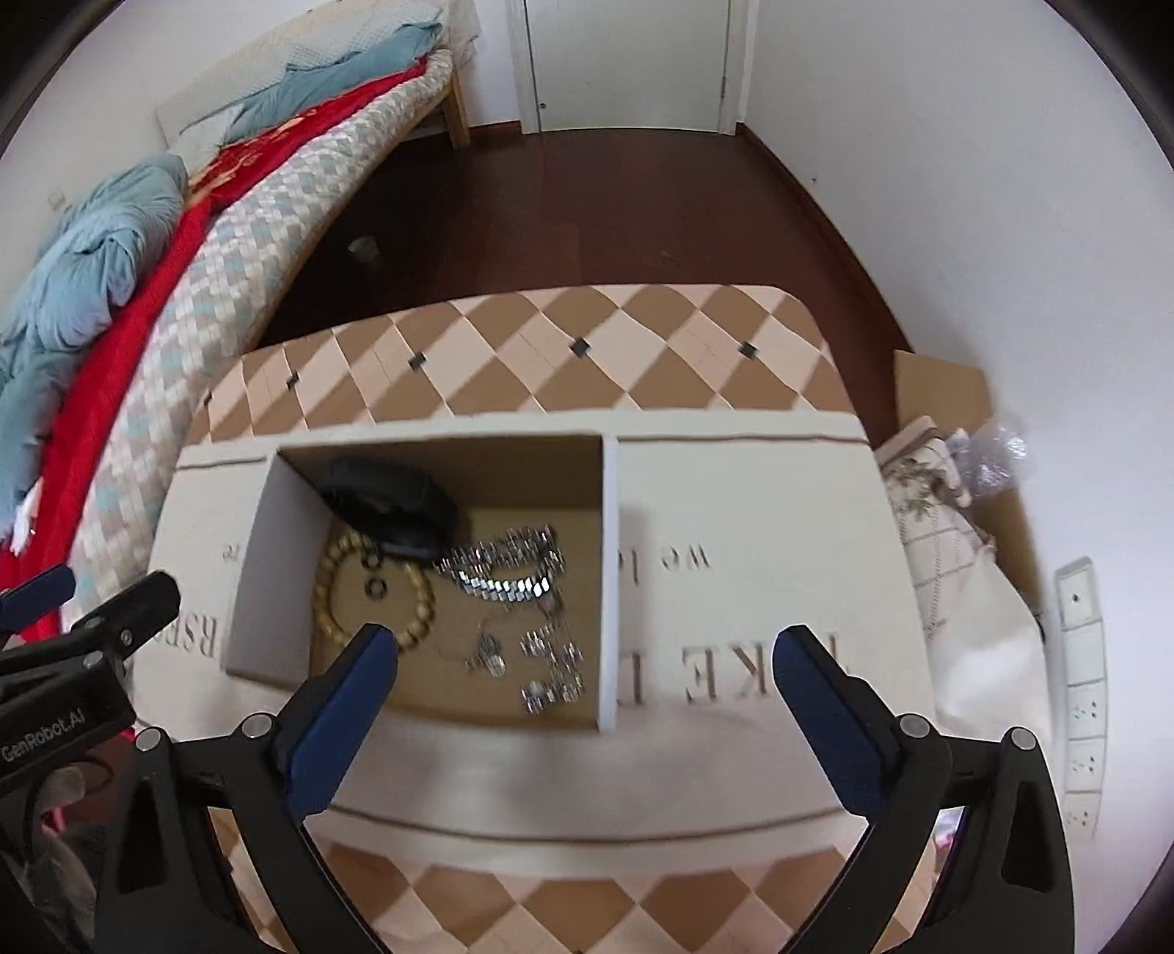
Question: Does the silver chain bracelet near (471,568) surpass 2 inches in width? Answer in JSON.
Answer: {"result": false}

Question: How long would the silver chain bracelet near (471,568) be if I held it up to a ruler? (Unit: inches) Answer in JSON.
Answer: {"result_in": 2.4}

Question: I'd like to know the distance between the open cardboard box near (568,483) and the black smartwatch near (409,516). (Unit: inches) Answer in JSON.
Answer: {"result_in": 3.6}

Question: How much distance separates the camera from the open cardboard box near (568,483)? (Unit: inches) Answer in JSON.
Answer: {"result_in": 9.0}

